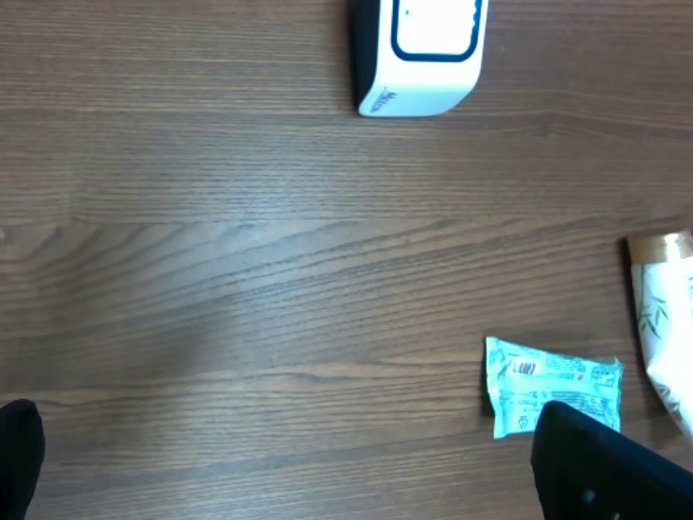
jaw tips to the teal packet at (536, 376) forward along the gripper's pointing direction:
25 centimeters.
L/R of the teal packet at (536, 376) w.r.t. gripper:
Right.
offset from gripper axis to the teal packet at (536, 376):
Right by 22 centimeters; down by 20 centimeters.
